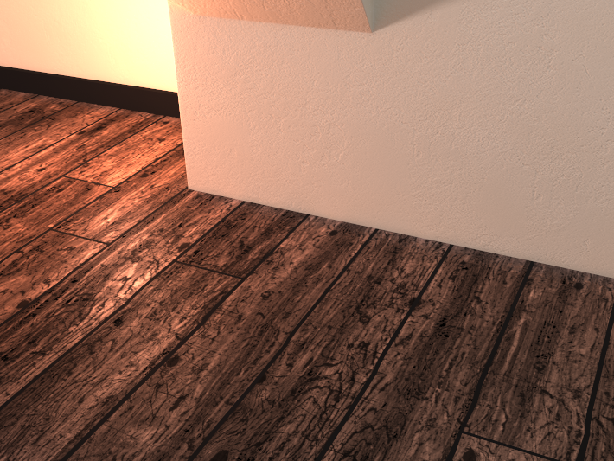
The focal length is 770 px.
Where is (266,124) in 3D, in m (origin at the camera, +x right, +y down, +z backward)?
(-0.11, -0.29, -2.13)

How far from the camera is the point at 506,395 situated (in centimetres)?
157

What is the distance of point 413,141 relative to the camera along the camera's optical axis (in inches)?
77.4

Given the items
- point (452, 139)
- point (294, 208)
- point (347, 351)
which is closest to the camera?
point (347, 351)

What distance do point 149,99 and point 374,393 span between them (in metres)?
1.77

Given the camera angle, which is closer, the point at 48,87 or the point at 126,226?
the point at 126,226

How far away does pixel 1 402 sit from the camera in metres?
1.55

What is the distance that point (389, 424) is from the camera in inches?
59.3

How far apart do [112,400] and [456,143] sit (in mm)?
1020

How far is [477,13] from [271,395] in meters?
0.96

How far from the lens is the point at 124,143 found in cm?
272

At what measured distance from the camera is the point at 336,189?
2147 mm

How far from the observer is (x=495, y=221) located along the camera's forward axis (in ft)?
6.53

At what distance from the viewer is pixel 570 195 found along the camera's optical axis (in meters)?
1.87

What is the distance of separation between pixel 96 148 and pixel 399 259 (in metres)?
1.24

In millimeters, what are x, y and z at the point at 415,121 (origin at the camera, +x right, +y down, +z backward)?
(271, -273, -1935)

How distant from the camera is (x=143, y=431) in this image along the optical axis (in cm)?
149

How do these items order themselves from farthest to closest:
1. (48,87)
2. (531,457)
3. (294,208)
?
(48,87), (294,208), (531,457)

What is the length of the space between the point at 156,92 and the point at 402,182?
1.26 meters

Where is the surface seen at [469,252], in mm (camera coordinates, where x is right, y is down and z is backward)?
(427, 59, -2045)

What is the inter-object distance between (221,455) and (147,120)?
175 cm

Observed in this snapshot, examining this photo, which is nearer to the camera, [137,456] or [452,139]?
[137,456]

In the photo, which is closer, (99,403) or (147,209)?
(99,403)
